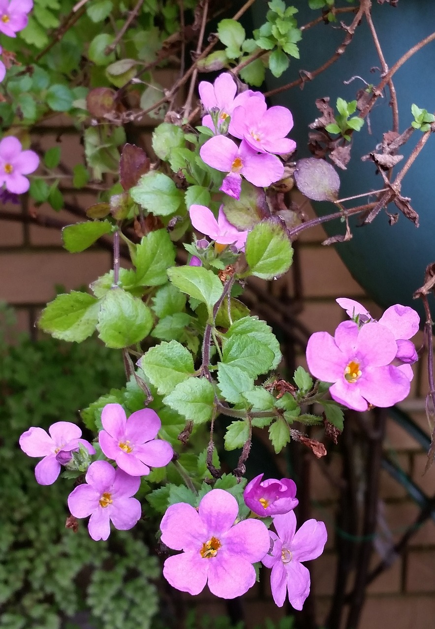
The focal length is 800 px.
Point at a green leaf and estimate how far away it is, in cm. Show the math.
Pixel: (70, 316)
Opposite edges: (38, 326), (99, 307)
Size in the image = √((99 − 38)² + (326 − 307)²) = 64 px
Real size ≈ 1.5 cm
Depth = focal length × real size / size in the image = 800 × 1.5 / 64 = 18.8 cm
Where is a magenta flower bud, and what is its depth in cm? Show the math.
Pixel: (270, 496)
Opposite edges: (243, 496), (296, 498)
Size in the image = √((296 − 243)² + (498 − 496)²) = 53 px
Real size ≈ 1.1 cm
Depth = focal length × real size / size in the image = 800 × 1.1 / 53 = 16.6 cm
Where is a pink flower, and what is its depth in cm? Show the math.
Pixel: (213, 546)
Opposite edges: (166, 512), (254, 577)
Size in the image = √((254 − 166)² + (577 − 512)²) = 109 px
Real size ≈ 2.2 cm
Depth = focal length × real size / size in the image = 800 × 2.2 / 109 = 16.1 cm
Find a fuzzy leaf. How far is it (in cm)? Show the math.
Pixel: (123, 319)
Opposite edges: (117, 288), (127, 346)
Size in the image = √((127 − 117)² + (346 − 288)²) = 59 px
Real size ≈ 1.3 cm
Depth = focal length × real size / size in the image = 800 × 1.3 / 59 = 17.6 cm
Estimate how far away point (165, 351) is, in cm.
17.0
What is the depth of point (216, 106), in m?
0.199
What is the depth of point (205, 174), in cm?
20.2
